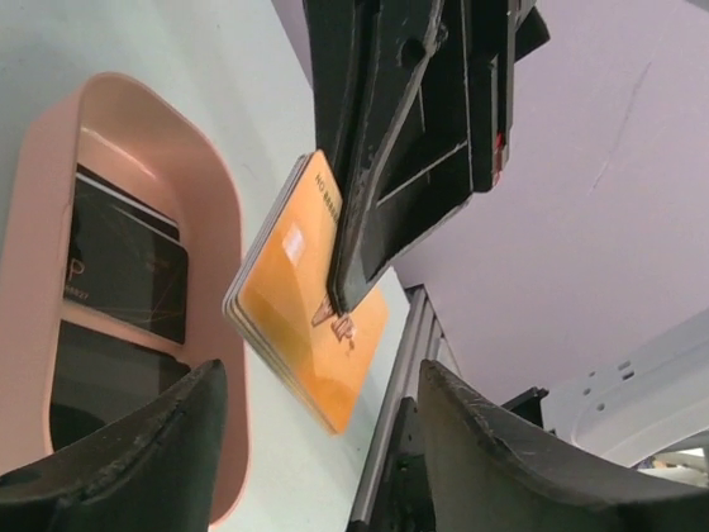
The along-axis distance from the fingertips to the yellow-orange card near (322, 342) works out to 0.7in.
